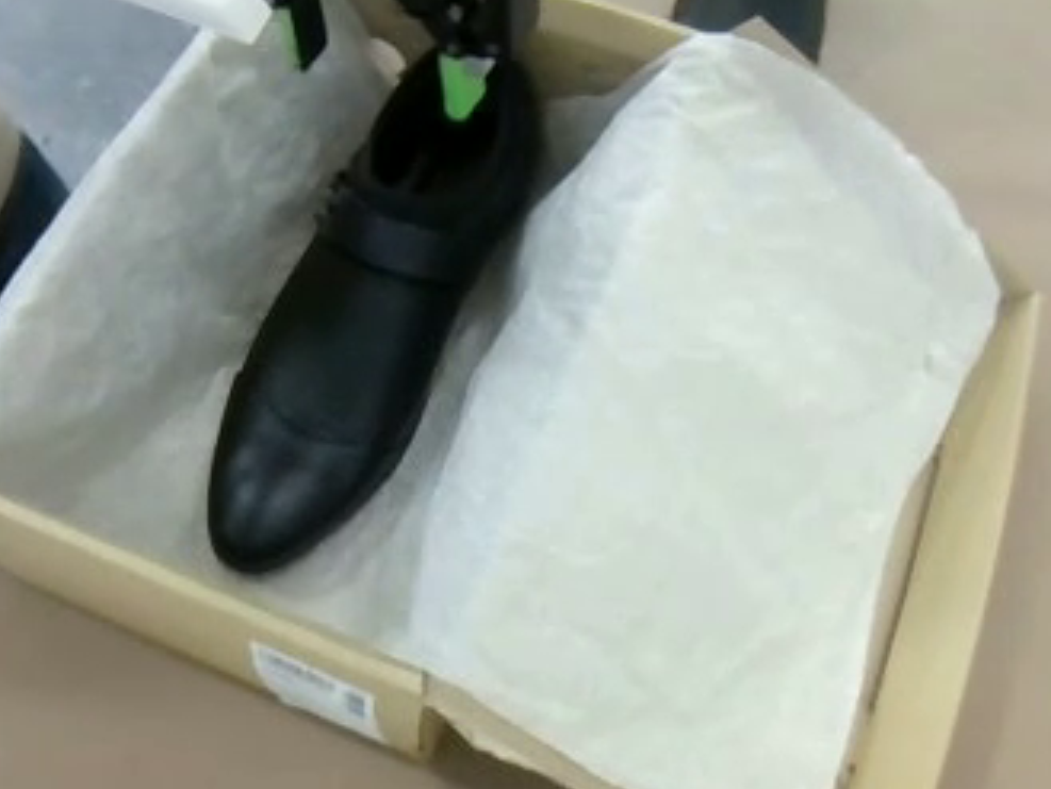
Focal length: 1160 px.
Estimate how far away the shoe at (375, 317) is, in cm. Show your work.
Physical size ≈ 7.5 cm
Edge pixels: (292, 276), (438, 348)
Size in pixels = √((438 − 292)² + (348 − 276)²) = 163 px
Distance = focal length × physical size ÷ size in pixels = 1160 × 7.5 ÷ 163 = 53.4 cm
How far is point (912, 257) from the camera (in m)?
0.500
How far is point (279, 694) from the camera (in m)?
0.479
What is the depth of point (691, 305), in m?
0.453
